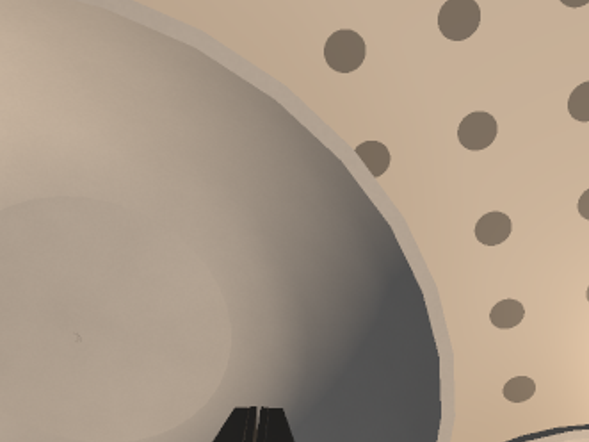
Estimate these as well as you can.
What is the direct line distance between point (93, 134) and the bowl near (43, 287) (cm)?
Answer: 4.8 cm.
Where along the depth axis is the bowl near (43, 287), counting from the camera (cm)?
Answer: 16.7 cm.
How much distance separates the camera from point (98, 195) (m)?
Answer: 0.156 m.
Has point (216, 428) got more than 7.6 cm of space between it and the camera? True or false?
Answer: True.
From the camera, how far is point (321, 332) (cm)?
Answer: 15.9 cm.
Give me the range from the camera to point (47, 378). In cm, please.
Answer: 17.8 cm.
